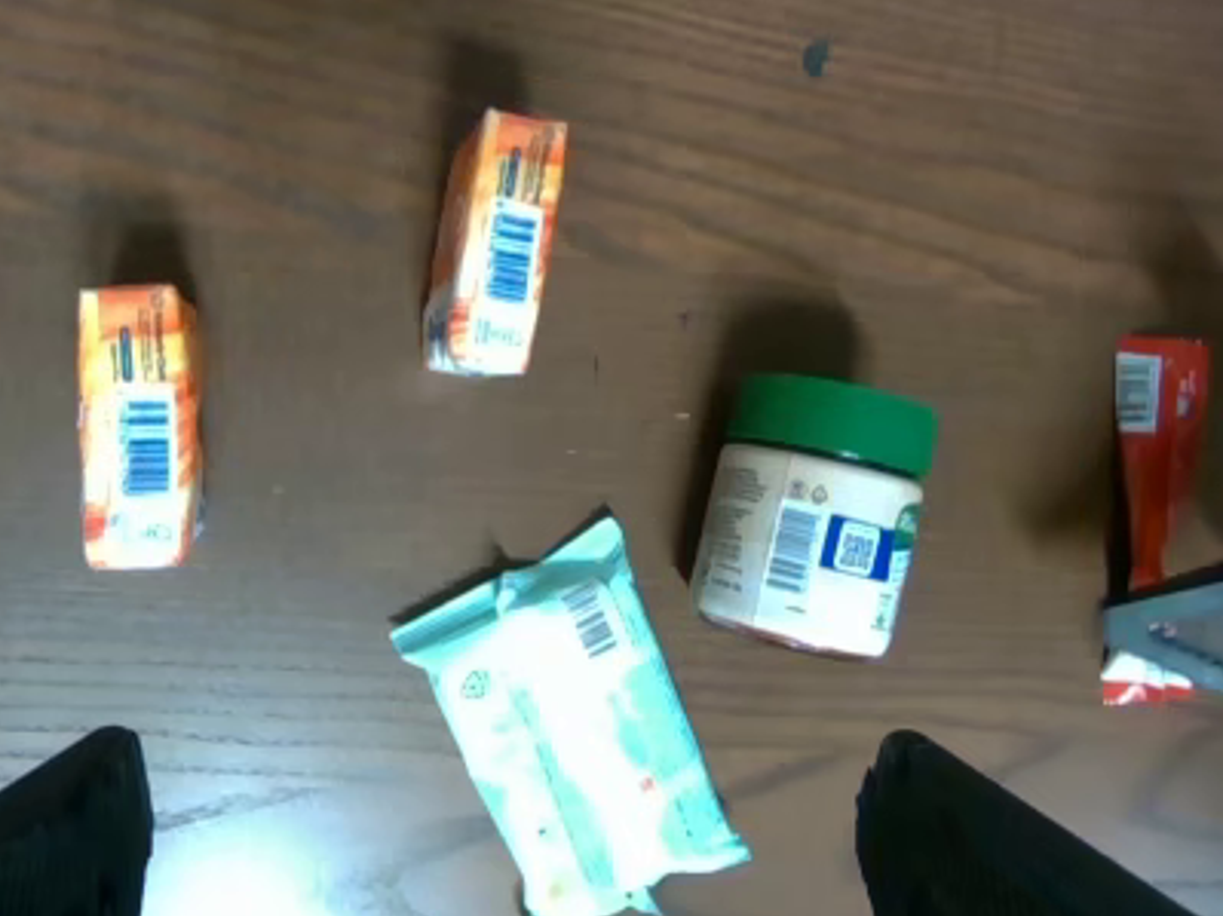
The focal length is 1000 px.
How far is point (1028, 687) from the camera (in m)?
0.411
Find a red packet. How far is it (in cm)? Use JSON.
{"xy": [1160, 366], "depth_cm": 40.9}
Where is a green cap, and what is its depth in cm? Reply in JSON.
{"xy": [807, 415], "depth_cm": 31.2}
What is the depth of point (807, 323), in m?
0.374
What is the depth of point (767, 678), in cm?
37.6
